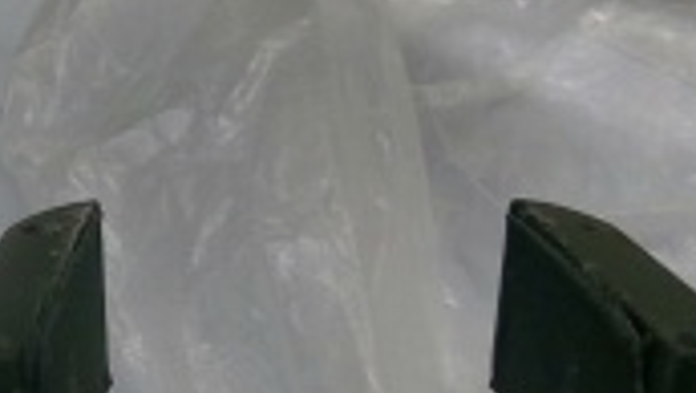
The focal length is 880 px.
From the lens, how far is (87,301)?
3.60 inches

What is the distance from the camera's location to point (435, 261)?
191 millimetres

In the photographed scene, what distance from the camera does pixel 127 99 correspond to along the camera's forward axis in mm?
172

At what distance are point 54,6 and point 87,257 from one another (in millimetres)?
119

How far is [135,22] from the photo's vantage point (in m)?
0.182

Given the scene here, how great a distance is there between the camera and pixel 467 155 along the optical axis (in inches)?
8.21

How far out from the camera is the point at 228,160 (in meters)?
0.154

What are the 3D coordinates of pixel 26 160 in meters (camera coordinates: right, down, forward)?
(-0.066, -0.007, 0.176)

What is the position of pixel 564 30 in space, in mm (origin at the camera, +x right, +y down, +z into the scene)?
(53, -41, 229)

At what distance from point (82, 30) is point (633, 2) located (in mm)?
135

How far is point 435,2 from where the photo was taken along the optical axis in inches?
9.53

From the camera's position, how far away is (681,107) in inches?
8.22

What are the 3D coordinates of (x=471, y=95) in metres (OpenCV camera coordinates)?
(0.029, -0.024, 0.221)

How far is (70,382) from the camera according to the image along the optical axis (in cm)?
8.1
